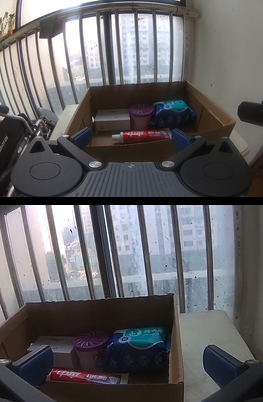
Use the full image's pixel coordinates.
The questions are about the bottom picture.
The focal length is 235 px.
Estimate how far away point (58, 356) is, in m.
0.391
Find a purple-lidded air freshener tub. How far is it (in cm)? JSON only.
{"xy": [90, 350], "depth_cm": 38.3}
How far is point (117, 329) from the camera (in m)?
0.440
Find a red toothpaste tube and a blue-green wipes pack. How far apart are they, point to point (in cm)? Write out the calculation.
Red toothpaste tube: pixel (88, 377), depth ~ 35.2 cm
Blue-green wipes pack: pixel (140, 350), depth ~ 36.2 cm
Gap in the image plane ~ 9.3 cm
Depth gap = 36.2 - 35.2 = 1.0 cm
Distance = sqrt(gap in the image plane**2 + depth gap**2) = sqrt(9.3**2 + 1.0**2) = 9.4 cm
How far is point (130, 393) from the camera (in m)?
0.218
